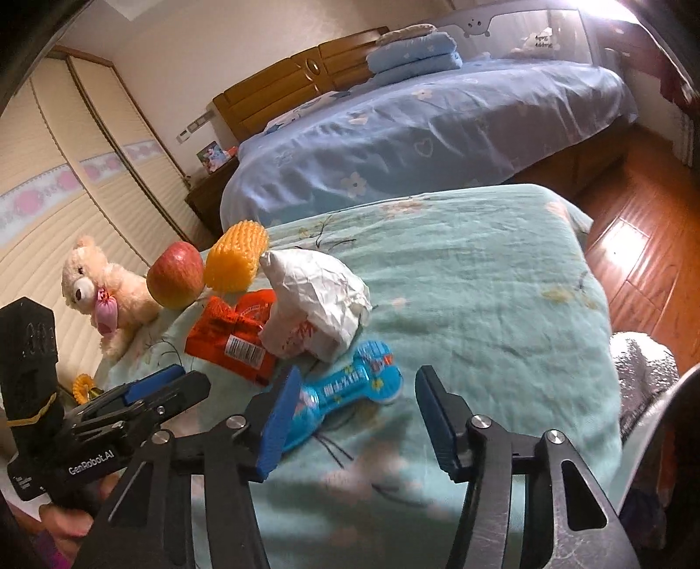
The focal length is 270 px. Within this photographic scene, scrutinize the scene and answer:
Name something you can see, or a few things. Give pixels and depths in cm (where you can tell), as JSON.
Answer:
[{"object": "blue wrapper", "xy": [350, 394], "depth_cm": 13.1}, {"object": "white wad", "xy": [315, 302], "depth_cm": 13.4}, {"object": "teddy bear", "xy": [101, 289]}]

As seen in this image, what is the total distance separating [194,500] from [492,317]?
220mm

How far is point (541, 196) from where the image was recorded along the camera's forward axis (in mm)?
167

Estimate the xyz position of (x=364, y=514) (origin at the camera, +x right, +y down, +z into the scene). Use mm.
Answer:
(4, 93, 90)

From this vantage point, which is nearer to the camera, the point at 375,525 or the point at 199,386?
the point at 375,525

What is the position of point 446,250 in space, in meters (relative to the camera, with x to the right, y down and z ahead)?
(0.062, -0.034, 0.173)

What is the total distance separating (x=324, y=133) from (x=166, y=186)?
1.68 meters

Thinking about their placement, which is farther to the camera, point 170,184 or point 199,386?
point 170,184

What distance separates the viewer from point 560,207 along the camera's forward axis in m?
0.16

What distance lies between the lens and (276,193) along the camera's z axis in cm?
38.6

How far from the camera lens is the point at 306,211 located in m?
0.38

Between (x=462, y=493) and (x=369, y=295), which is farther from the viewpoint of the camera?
(x=369, y=295)

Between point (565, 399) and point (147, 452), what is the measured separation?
0.16 metres

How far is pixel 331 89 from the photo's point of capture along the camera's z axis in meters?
1.73

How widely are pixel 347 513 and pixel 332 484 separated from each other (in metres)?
0.02

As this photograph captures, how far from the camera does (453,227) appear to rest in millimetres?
186

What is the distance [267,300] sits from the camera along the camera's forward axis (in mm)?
200

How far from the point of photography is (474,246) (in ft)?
0.54
